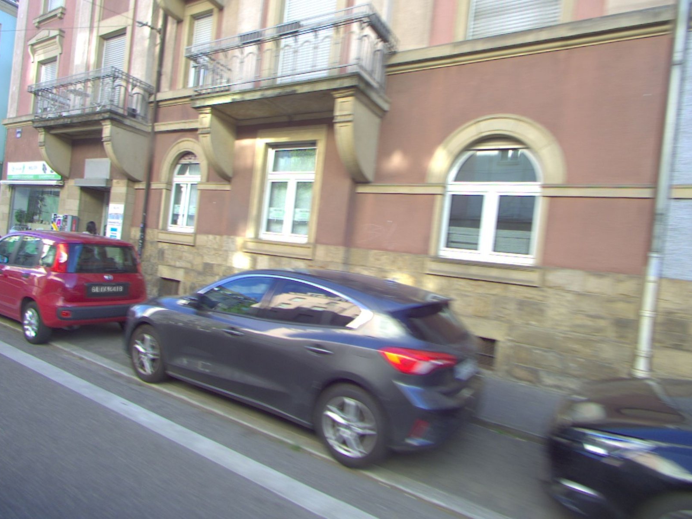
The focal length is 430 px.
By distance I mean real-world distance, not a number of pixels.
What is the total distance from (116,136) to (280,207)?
4.96 meters

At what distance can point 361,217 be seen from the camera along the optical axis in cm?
789

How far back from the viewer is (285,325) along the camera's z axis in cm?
378

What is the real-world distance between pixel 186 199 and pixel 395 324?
8.80m

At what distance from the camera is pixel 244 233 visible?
9.03m

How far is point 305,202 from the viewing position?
8.86 m

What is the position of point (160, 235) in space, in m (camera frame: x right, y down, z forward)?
(-4.73, -0.59, 10.76)

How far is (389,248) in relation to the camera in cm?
759

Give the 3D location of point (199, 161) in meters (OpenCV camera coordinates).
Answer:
(-3.54, -2.28, 10.26)

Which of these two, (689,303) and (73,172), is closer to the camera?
(689,303)

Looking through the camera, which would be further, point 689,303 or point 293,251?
point 293,251

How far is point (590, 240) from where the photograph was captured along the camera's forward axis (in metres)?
6.03

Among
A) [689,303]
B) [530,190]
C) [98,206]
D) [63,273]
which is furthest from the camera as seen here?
[98,206]

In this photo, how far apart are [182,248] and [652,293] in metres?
9.29

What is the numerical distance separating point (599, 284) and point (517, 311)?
3.64 feet

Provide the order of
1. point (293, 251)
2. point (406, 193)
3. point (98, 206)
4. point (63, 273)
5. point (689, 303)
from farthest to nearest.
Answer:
1. point (98, 206)
2. point (293, 251)
3. point (406, 193)
4. point (63, 273)
5. point (689, 303)

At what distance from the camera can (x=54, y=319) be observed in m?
5.70

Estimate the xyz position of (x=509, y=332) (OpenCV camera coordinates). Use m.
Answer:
(2.43, 1.06, 6.41)

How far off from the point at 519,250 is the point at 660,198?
1868 mm

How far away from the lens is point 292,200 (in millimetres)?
8736

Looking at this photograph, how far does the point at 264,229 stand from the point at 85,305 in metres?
3.89

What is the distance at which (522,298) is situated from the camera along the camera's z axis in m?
6.40

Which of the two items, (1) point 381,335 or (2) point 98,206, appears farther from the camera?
(2) point 98,206
